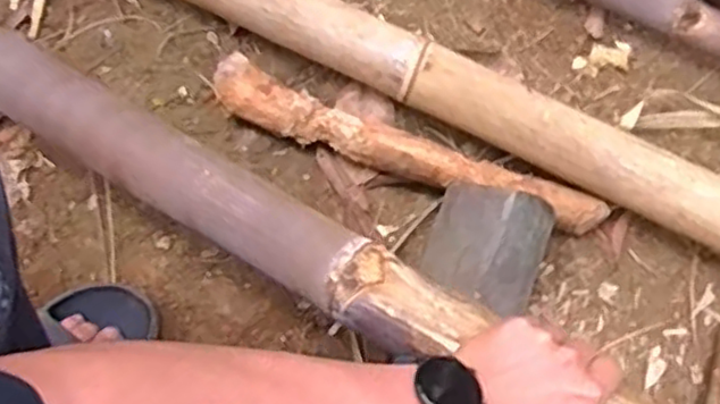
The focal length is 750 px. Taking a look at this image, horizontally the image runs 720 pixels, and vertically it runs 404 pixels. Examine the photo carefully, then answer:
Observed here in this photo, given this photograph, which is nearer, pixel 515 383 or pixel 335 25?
pixel 515 383

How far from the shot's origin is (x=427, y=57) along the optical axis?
69.7 centimetres

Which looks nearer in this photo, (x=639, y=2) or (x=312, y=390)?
(x=312, y=390)

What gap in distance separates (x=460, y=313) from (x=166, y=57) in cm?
42.4

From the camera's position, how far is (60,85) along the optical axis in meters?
0.62

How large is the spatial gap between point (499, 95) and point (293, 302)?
0.891ft

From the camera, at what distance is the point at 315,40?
711 mm

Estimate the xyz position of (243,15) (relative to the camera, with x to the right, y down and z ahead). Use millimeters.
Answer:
(-112, -179, 723)

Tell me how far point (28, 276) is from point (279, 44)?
12.85 inches

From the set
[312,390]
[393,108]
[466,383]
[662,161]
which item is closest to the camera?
[312,390]

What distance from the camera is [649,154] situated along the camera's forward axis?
2.234 ft

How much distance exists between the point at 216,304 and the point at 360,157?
19.5cm

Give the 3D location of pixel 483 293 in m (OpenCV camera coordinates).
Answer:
(0.103, 0.076, 0.626)

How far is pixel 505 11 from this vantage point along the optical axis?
0.78m

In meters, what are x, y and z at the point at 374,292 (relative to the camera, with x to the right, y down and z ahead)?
(0.010, 0.064, 0.537)

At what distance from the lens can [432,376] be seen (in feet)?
1.50

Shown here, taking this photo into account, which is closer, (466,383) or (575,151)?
(466,383)

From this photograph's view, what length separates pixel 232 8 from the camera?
0.72m

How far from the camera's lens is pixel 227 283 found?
0.71 m

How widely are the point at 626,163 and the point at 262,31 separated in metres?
0.36

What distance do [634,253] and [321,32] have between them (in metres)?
0.37

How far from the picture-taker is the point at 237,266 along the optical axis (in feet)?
2.36

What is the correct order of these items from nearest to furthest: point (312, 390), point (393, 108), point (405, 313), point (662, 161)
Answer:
point (312, 390)
point (405, 313)
point (662, 161)
point (393, 108)
